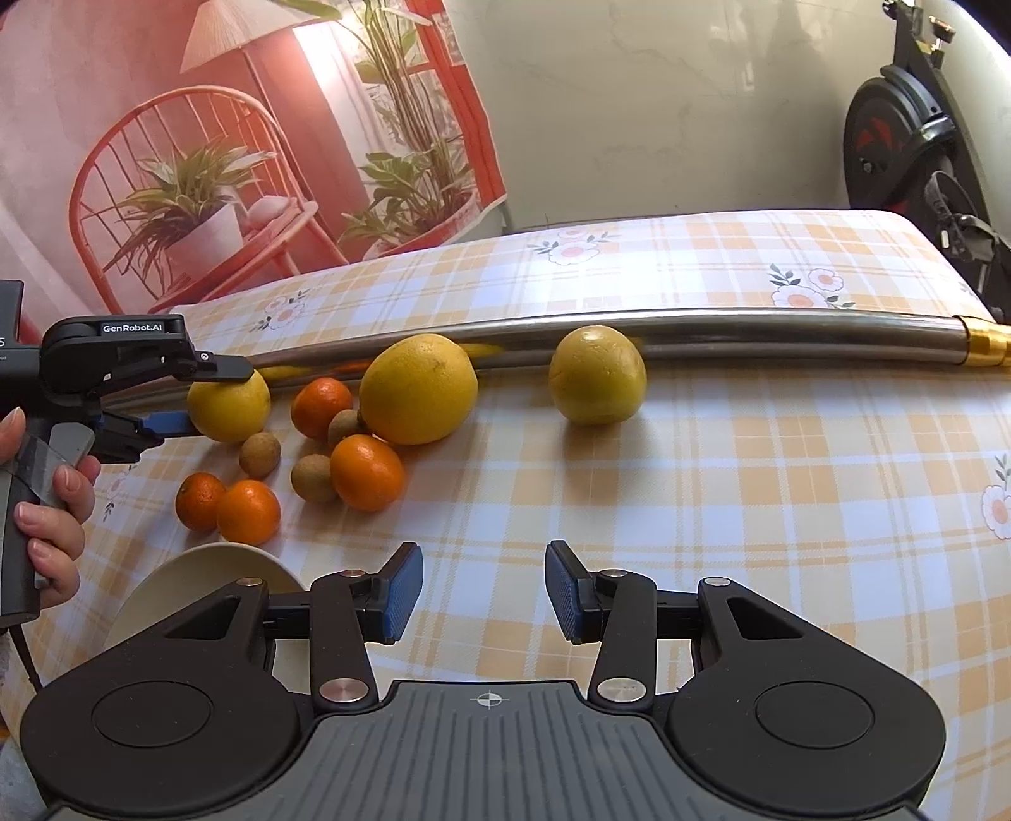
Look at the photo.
If the shiny silver metal bar and the yellow lemon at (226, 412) got mixed up and traded places, where would the yellow lemon sit relative to the shiny silver metal bar afterward, right or left?
Answer:
right
If the yellow lemon and the shiny silver metal bar got mixed up and traded places, where would the shiny silver metal bar sit relative to the yellow lemon afterward, right or left?
Answer:
left
